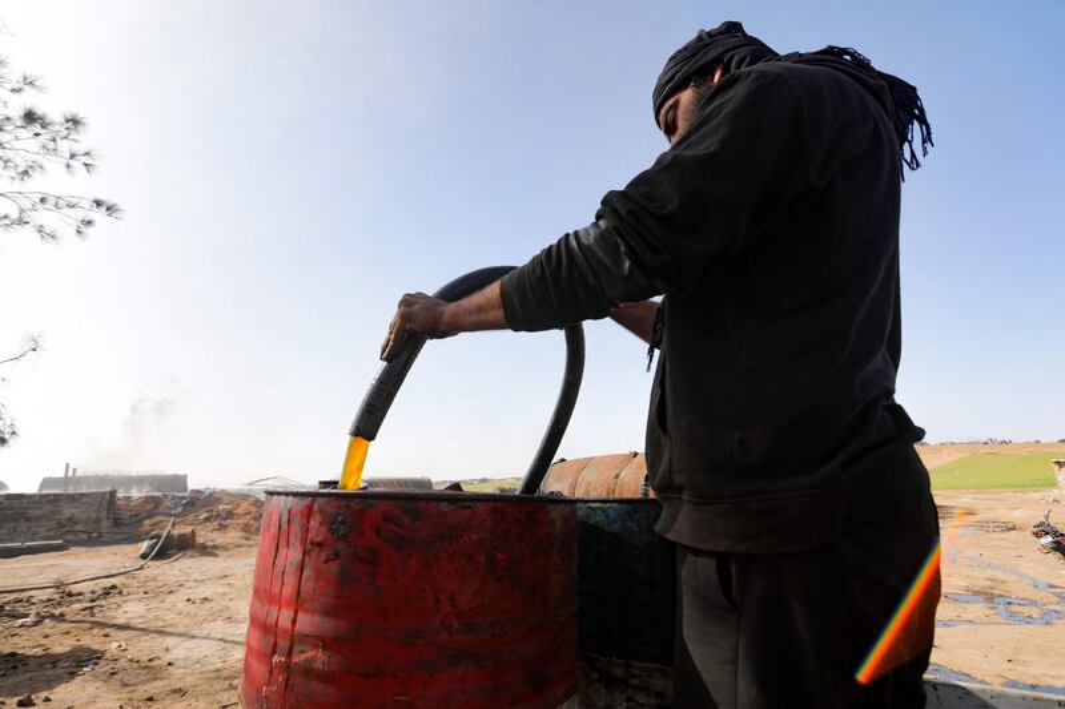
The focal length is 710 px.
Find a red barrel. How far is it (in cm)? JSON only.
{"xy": [413, 600], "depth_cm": 117.7}
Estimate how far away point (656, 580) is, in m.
1.465
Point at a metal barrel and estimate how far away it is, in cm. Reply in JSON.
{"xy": [625, 605], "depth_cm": 149.3}
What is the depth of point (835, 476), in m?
1.002
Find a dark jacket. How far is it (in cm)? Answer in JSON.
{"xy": [758, 306], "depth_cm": 106.9}
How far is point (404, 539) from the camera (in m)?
1.181
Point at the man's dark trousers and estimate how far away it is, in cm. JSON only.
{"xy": [804, 620], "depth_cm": 99.8}
